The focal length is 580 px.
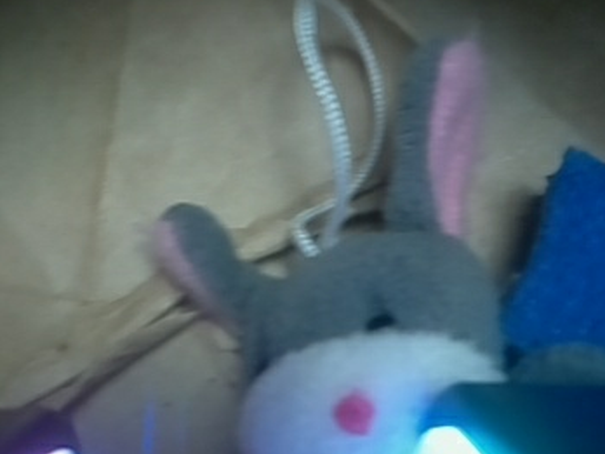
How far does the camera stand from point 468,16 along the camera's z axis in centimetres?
10.2

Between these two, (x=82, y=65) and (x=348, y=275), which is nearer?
(x=348, y=275)

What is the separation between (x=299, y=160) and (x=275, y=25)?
0.026 m

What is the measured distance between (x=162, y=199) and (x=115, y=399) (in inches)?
1.36

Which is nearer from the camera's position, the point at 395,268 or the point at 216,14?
the point at 395,268

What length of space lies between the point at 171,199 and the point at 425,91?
0.045 metres

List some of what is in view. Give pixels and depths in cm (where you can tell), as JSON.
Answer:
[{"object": "gray animal", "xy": [362, 376], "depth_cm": 7.6}, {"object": "string", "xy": [332, 115]}]

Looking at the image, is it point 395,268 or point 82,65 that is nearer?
point 395,268

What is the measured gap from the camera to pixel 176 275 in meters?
0.091

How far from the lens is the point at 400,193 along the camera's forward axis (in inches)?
3.49

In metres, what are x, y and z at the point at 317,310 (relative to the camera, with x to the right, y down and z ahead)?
(0.002, 0.011, 0.080)

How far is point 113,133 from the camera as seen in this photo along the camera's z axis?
3.92 inches

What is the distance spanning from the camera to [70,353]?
3.56 inches

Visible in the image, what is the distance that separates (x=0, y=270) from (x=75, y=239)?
0.047 feet

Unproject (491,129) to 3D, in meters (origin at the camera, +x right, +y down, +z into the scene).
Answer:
(0.031, -0.016, 0.099)

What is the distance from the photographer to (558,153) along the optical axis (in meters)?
0.098

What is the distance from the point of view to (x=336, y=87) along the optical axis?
0.100 meters

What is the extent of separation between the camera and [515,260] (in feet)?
0.313
